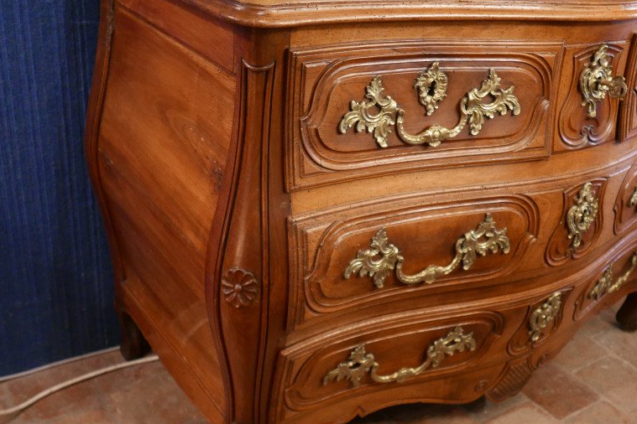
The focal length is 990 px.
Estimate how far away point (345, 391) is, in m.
1.954
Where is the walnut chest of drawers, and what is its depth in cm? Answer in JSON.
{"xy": [386, 161], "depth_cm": 169.2}
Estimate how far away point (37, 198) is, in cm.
212.0
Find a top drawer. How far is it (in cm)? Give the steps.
Location: (417, 106)
Opposite edges: (290, 119), (552, 89)
Size in pixels = √((552 - 290)² + (119 - 89)²) = 264 px
Actual size ≈ 44.5 cm
Distance = focal length × actual size / size in pixels = 990 × 44.5 / 264 = 166.9 cm
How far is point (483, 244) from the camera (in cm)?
186.4
